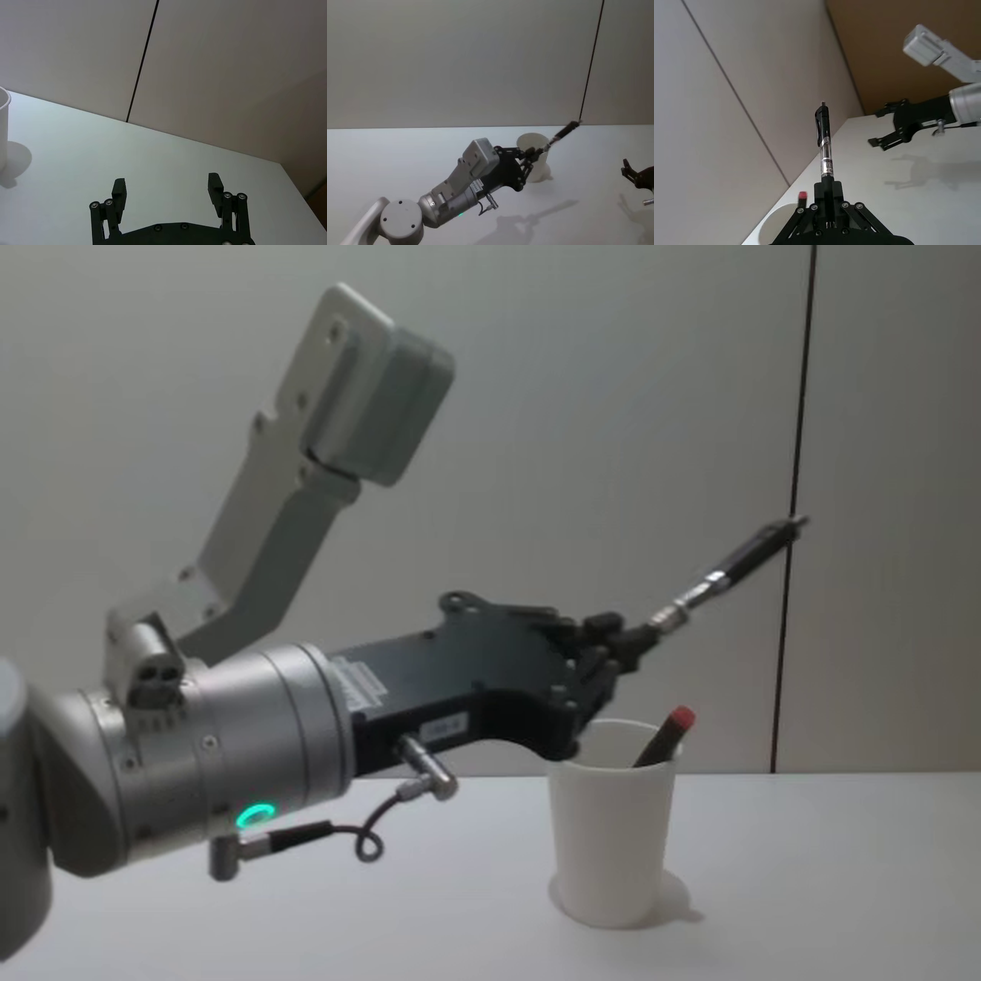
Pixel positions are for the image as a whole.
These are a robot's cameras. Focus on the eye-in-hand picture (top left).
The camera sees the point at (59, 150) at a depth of 35 cm.
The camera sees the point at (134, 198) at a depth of 32 cm.
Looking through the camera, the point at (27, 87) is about 45 cm away.
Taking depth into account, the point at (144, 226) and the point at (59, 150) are 19 cm apart.
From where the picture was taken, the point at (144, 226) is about 29 cm away.
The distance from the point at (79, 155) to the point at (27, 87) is 23 cm.
